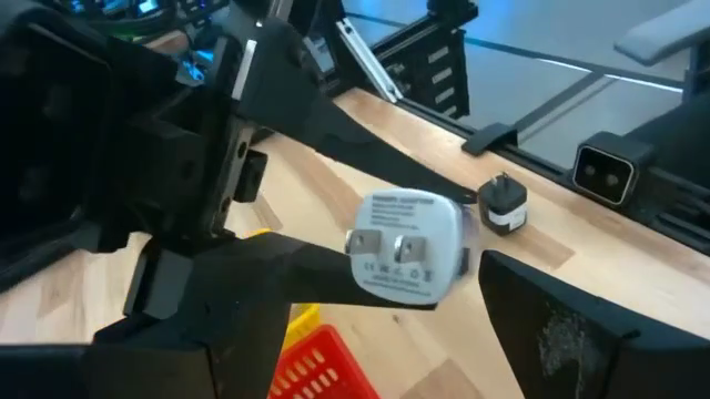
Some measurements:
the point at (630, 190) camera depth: 27.5cm.
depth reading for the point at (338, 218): 39.6cm.
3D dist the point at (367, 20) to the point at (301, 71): 365.9cm.
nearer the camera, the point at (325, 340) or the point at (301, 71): The point at (301, 71).
